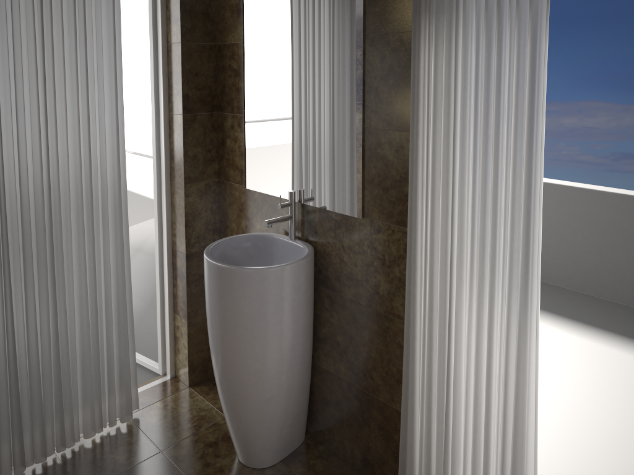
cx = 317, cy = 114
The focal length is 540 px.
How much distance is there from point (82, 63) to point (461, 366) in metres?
1.88

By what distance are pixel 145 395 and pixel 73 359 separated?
57cm

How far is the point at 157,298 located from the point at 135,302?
0.23 metres

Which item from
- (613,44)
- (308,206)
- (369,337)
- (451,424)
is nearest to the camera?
(451,424)

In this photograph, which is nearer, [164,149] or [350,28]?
[350,28]

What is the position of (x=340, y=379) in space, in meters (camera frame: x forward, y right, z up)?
(2.25, 0.10, -1.12)

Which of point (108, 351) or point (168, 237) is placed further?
point (168, 237)

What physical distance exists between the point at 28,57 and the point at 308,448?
2.03m

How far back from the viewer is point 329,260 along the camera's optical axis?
89.0 inches

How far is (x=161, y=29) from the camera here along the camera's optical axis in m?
2.71

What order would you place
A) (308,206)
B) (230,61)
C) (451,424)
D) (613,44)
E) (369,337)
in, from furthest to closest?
1. (613,44)
2. (230,61)
3. (308,206)
4. (369,337)
5. (451,424)

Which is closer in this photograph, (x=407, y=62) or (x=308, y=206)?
(x=407, y=62)

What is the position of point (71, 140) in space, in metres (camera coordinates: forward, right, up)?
(2.29, -1.05, -0.11)

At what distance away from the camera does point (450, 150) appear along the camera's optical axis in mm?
1772

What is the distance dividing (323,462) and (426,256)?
1106 mm

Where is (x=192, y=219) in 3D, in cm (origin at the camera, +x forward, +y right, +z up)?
(274, -64, -54)

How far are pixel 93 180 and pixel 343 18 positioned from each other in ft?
4.29

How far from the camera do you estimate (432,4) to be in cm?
180

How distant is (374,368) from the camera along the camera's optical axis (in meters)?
2.11

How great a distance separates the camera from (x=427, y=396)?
1.87 meters

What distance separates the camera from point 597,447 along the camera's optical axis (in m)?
2.38

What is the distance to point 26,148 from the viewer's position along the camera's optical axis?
217 cm

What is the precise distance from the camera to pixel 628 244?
149 inches
